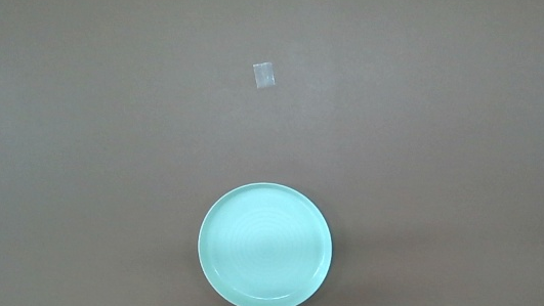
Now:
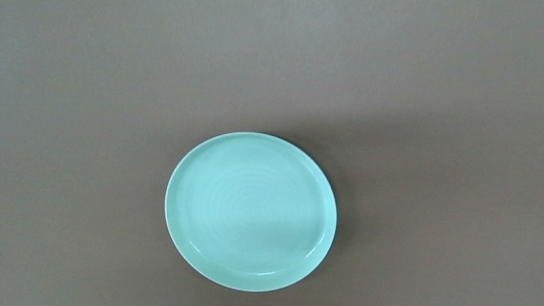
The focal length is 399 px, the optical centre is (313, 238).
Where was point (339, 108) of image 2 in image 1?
[333, 167]
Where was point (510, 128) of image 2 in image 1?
[460, 183]
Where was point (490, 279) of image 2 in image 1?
[458, 305]
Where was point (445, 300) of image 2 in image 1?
out of view
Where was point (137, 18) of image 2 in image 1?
[193, 104]
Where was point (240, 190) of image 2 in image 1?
[257, 228]
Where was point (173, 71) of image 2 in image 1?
[214, 139]
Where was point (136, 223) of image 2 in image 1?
[173, 254]
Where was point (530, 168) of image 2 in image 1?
[478, 213]
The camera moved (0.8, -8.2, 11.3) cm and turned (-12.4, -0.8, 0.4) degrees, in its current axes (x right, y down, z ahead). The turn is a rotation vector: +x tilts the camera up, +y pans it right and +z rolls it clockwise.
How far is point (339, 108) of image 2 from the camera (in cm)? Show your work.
Same point in image 1: (333, 167)
Lens distortion: small
With the camera's turn undone = (333, 167) rotated by (12.4, 0.8, -0.4) degrees = (339, 73)
Disparity in y = 73 - 108 = -35 px
Pixels from centre = 73 - 238 = -165 px
Depth = (focal length * move down - pixels from centre * move ahead) / disparity = (399 * (-8.2) - (-165) * 11.3) / (-35) = (-3271.8 - (-1864.5)) / (-35) = -1407.3 / (-35) = 40.2 cm
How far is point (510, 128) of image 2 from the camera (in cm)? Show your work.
Same point in image 1: (460, 183)
Lens distortion: small
With the camera's turn undone = (460, 183) rotated by (12.4, 0.8, -0.4) degrees = (474, 89)
Disparity in y = 89 - 128 = -39 px
Pixels from centre = 89 - 238 = -149 px
Depth = (focal length * move down - pixels from centre * move ahead) / disparity = (399 * (-8.2) - (-149) * 11.3) / (-39) = (-3271.8 - (-1683.7)) / (-39) = -1588.1 / (-39) = 40.7 cm
